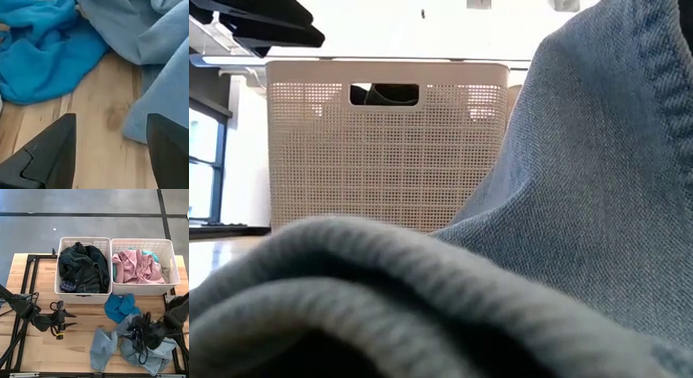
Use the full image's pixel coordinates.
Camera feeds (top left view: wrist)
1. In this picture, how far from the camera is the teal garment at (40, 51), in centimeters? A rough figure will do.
39 centimeters
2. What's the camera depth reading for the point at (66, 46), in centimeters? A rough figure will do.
39 centimeters
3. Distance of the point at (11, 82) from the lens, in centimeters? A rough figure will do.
36 centimeters
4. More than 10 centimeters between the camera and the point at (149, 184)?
Yes
